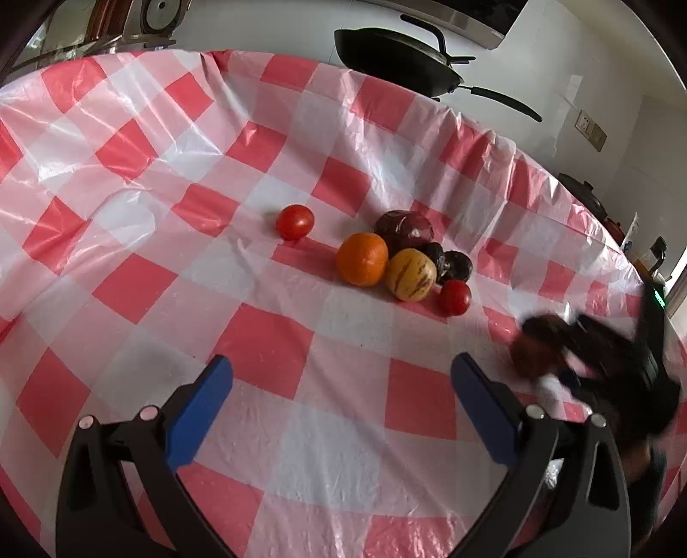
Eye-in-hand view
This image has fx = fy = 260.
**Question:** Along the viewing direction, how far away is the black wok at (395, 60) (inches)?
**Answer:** 14.4 in

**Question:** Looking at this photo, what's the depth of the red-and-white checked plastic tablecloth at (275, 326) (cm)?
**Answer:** 17.1 cm

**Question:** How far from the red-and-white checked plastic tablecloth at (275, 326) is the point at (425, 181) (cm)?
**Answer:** 22.6 cm

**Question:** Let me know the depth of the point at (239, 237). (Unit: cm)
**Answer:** 22.3 cm

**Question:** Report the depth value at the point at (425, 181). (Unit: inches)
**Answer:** 10.8 in

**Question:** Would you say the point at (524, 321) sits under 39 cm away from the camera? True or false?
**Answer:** True

